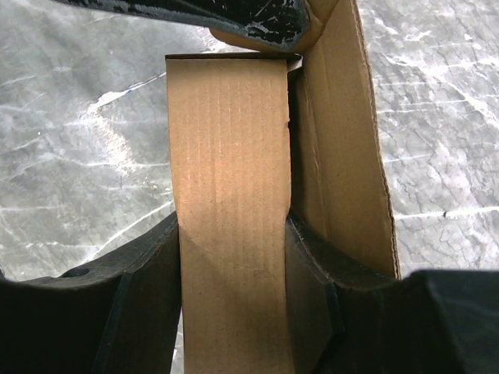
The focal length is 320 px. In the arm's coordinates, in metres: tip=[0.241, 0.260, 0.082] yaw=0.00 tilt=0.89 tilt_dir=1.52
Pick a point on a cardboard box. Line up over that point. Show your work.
Cardboard box: at (230, 142)
Spot straight below the gripper: (235, 215)
Error right in the picture ≈ -0.003 m
Error up in the picture ≈ 0.030 m
Picture right, in the arm's axes = (cos(yaw), sin(yaw)) = (cos(0.00), sin(0.00)) = (1.000, 0.000)
Picture up, in the arm's axes = (-sin(yaw), cos(yaw)) = (0.000, 1.000)
Move = error right × picture right + error up × picture up = -0.003 × (1.000, 0.000) + 0.030 × (0.000, 1.000) = (-0.003, 0.030) m
Target = tip + move = (0.241, 0.260) + (-0.003, 0.030) = (0.238, 0.290) m
Distance to move = √((-0.003)² + 0.030²) = 0.030 m
Lined up before moving (within 0.02 m)? 0.030 ≥ 0.02, so no
